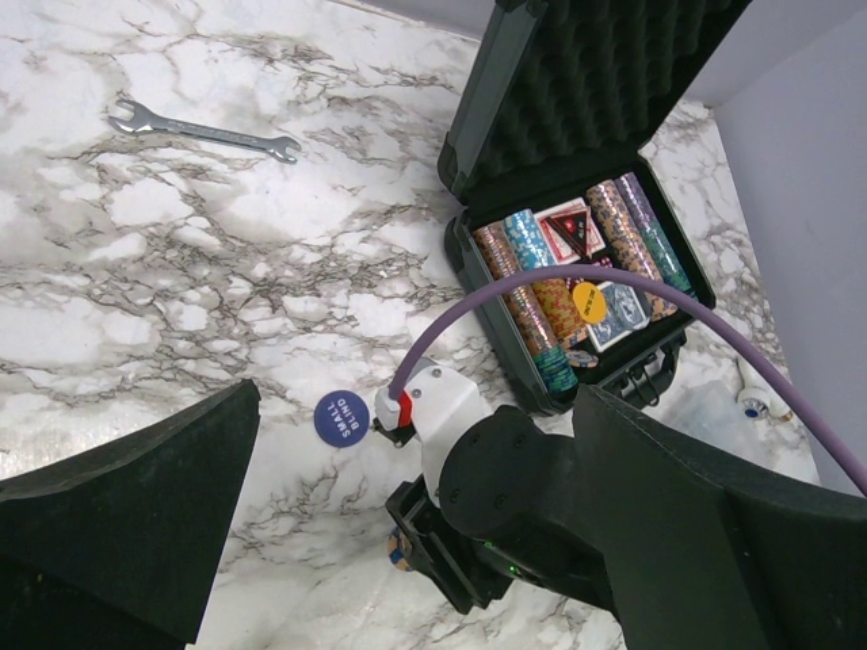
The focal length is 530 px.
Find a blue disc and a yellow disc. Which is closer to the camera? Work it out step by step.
Blue disc: at (342, 416), depth: about 44.6 cm
Yellow disc: at (588, 298), depth: about 58.2 cm
Compare the depths: 44.6 < 58.2
Closer: blue disc
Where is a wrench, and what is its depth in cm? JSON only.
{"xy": [145, 121], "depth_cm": 43.3}
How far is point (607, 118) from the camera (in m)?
0.577
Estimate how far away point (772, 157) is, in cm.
82.5
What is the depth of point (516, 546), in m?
0.224
